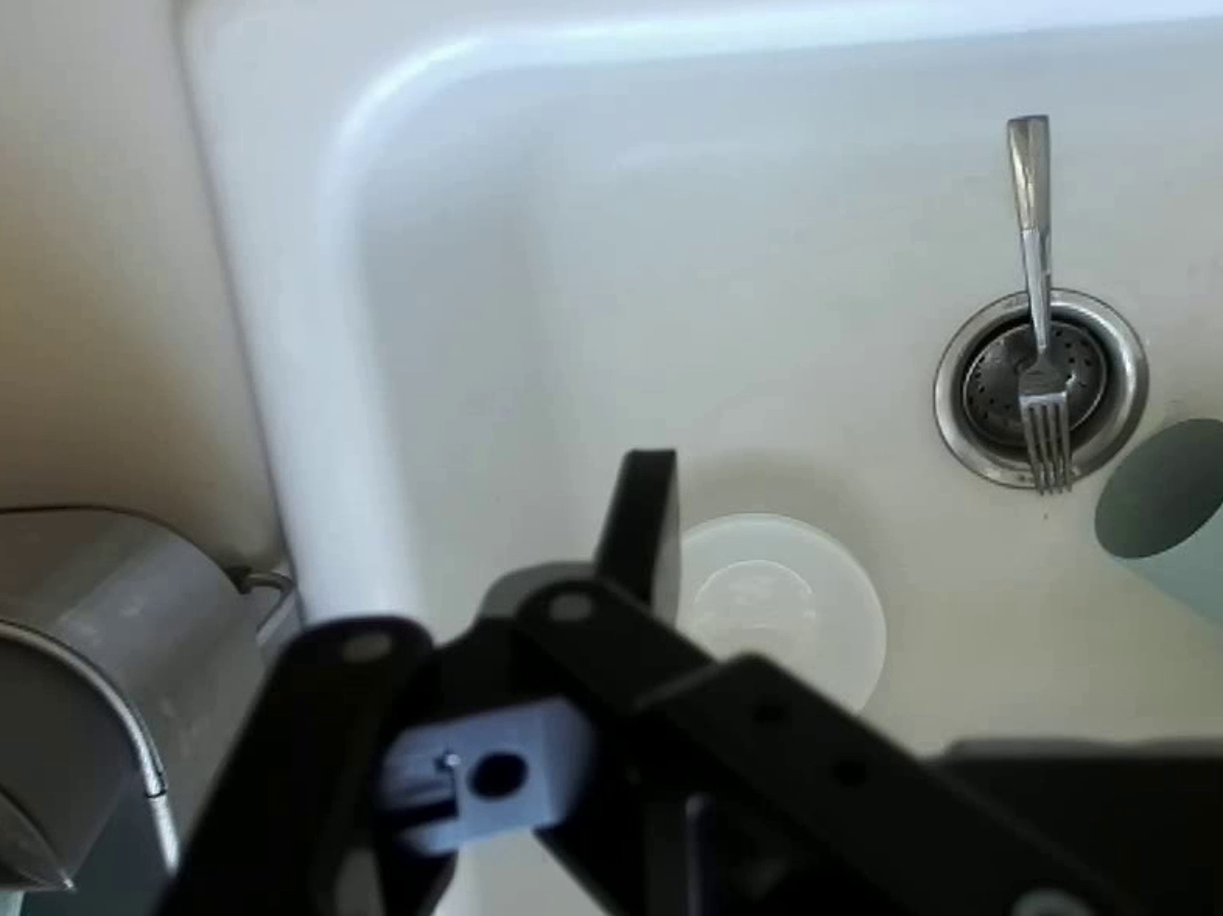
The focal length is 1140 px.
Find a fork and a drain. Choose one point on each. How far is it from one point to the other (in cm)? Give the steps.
Fork: pixel (1046, 377), depth ≈ 58.9 cm
Drain: pixel (990, 350), depth ≈ 58.3 cm
Difference across the image ≈ 3.3 cm
Depth difference = 58.9 − 58.3 = 0.6 cm
Straight-line distance = √(difference across the image² + depth difference²) = √(3.3² + 0.6²) = 3.4 cm
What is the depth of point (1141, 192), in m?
0.56
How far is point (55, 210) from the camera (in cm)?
38.8
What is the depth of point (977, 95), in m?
0.54
